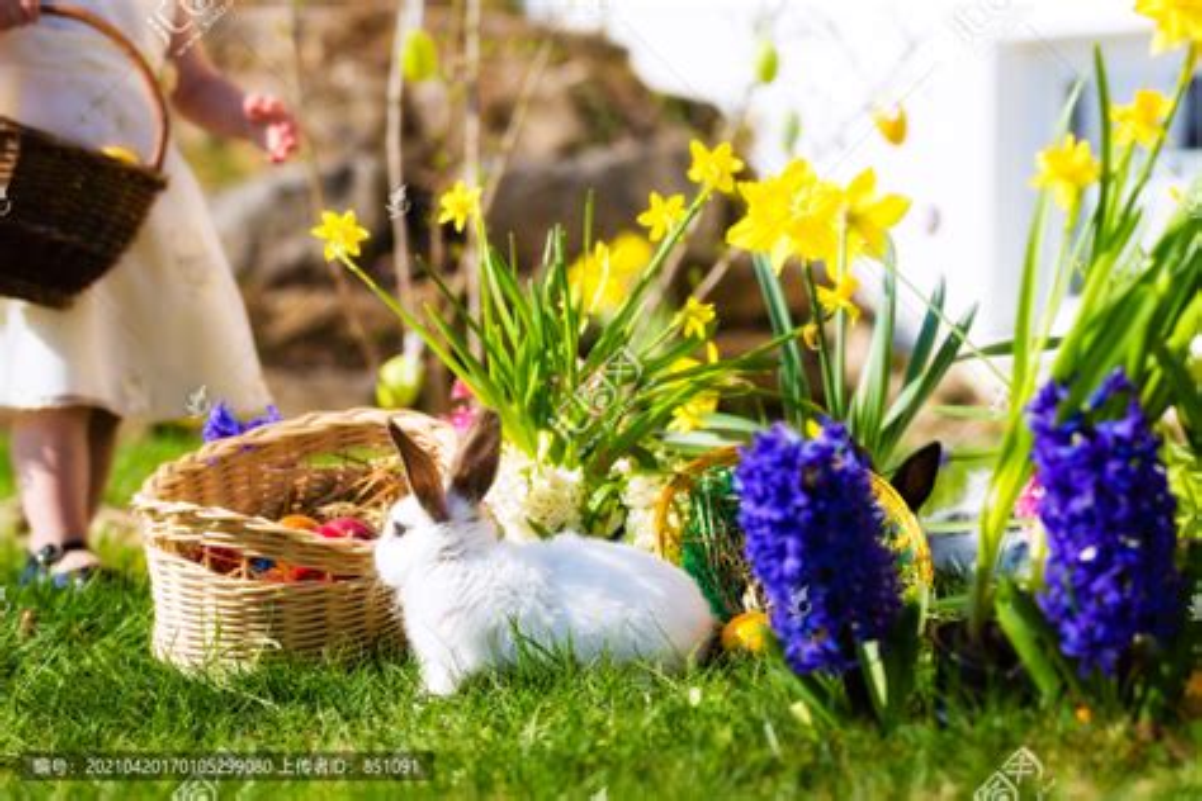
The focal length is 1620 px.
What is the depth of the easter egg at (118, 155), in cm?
293.9
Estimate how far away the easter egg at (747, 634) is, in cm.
229.3
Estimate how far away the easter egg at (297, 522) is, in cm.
262.7
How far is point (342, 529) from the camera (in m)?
2.618
